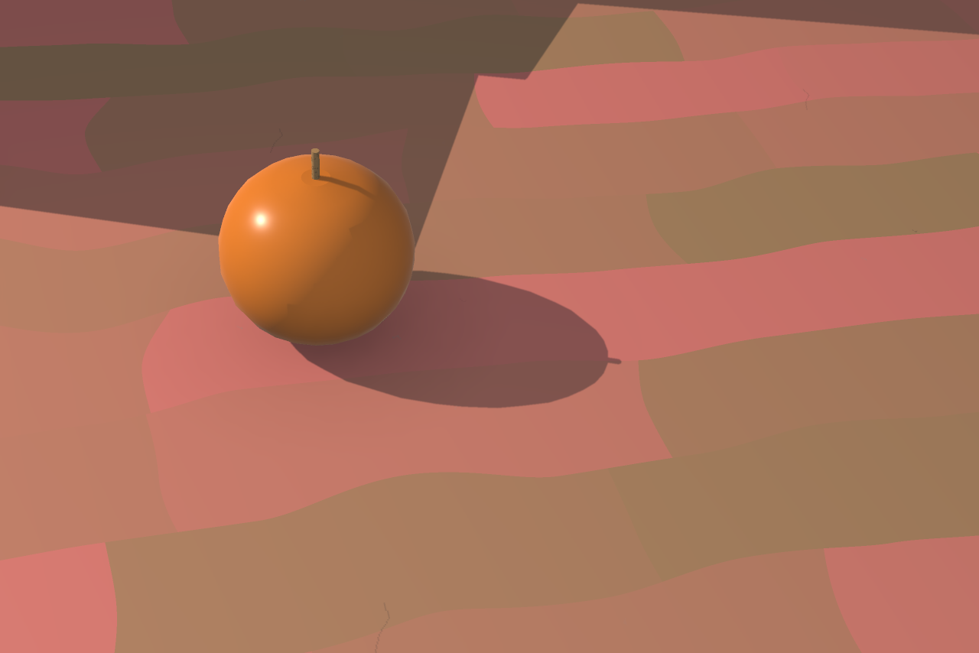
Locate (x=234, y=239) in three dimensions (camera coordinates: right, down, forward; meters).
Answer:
(-0.079, -0.027, 0.392)

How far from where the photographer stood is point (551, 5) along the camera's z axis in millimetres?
607

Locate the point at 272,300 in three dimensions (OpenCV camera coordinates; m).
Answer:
(-0.067, -0.008, 0.389)

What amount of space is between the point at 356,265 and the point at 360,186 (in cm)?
2.7

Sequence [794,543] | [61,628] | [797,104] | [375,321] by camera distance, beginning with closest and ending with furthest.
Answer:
1. [61,628]
2. [794,543]
3. [375,321]
4. [797,104]

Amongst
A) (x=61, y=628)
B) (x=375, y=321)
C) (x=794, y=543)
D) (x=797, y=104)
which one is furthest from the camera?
(x=797, y=104)

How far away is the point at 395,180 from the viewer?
49.4cm

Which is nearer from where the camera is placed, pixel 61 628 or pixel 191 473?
pixel 61 628

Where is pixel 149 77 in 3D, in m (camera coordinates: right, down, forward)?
(-0.145, -0.106, 0.535)

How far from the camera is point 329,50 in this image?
562mm

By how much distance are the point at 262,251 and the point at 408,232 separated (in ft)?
0.160

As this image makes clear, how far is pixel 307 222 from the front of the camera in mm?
383

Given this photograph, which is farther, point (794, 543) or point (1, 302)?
point (1, 302)

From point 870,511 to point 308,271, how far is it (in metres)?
0.188

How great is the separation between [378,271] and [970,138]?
297 millimetres

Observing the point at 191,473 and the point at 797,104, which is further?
the point at 797,104

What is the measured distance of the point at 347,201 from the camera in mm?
389

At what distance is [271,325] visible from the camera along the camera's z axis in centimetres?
39.8

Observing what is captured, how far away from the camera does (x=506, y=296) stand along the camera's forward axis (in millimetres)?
448

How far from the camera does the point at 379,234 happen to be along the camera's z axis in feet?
1.284

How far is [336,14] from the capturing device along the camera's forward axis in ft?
1.919

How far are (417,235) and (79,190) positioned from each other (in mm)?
129

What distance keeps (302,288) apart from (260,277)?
0.045 ft
